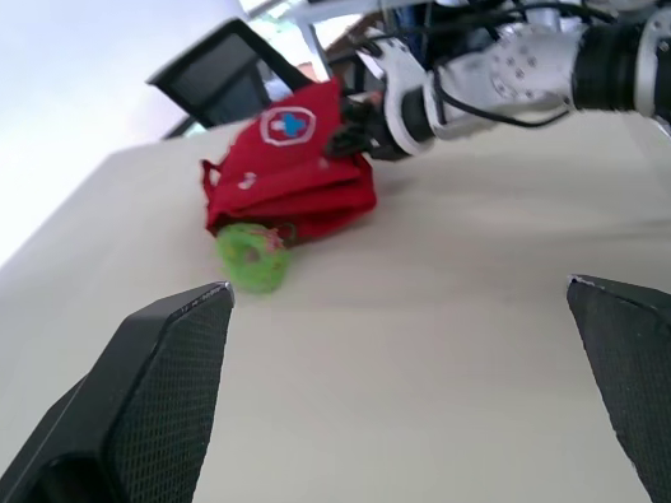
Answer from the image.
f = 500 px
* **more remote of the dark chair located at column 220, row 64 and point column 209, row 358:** The dark chair located at column 220, row 64.
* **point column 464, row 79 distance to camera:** 14.8 inches.
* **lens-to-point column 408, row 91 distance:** 16.4 inches.
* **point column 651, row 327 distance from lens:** 2.9 inches.
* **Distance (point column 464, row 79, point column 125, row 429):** 14.7 inches.
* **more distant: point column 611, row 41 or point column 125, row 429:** Point column 611, row 41.
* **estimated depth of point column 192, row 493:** 3.0 inches.
